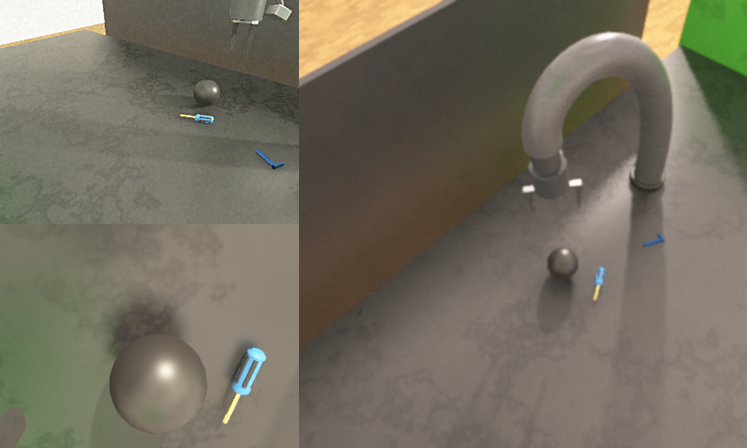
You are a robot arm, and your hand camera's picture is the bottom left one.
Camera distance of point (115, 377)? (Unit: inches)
8.3 in

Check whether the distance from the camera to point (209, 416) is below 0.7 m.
yes

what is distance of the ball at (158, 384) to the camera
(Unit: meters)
0.194 m

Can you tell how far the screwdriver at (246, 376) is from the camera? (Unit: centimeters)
26.4 cm

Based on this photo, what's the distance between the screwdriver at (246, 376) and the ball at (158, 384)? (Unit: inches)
4.1 in

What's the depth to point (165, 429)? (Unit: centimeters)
20.8 cm

